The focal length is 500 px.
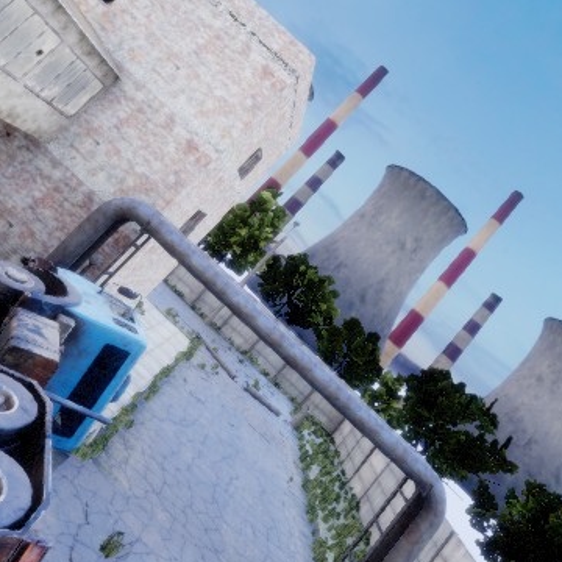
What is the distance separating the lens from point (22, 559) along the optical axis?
567cm

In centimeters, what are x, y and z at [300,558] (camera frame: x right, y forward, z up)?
(77, 1867, -906)

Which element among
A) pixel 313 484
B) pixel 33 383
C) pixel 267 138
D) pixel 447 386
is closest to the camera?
pixel 33 383

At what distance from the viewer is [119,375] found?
11.9 meters

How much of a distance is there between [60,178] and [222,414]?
13.5 meters

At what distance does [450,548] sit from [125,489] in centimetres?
1336

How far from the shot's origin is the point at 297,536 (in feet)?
65.6

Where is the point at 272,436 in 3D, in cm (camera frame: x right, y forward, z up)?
(-32, 2834, -789)

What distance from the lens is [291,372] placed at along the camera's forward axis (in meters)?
41.2

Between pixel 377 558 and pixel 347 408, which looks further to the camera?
pixel 377 558

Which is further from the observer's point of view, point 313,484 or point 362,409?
point 313,484

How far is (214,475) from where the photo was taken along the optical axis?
18.6 metres

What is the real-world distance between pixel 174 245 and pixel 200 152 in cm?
379

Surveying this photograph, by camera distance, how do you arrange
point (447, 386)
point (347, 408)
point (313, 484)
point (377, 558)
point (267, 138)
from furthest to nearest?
point (447, 386), point (313, 484), point (267, 138), point (377, 558), point (347, 408)

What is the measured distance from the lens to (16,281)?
1070 cm

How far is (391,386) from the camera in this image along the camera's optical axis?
42140 mm

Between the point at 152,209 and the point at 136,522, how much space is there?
24.6 ft

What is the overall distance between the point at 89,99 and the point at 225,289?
24.8 feet

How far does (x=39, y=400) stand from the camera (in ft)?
25.8

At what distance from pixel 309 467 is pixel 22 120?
21498mm

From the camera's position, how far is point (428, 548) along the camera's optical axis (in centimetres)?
2182

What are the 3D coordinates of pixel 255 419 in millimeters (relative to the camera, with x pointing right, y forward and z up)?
(-1240, 28476, -7039)

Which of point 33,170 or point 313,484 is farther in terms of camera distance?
point 313,484
